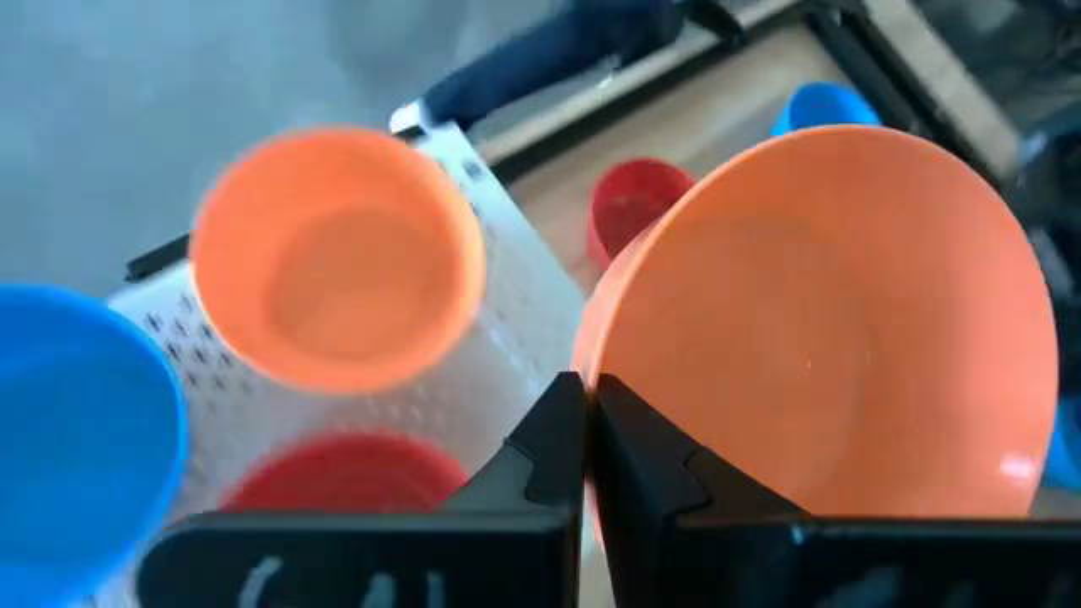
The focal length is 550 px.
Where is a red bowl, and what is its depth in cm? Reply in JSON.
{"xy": [336, 475], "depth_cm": 24.1}
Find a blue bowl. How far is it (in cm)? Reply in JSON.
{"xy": [76, 423], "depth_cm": 22.5}
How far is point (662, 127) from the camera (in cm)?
55.5
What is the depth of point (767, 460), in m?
0.15
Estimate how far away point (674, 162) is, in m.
0.55
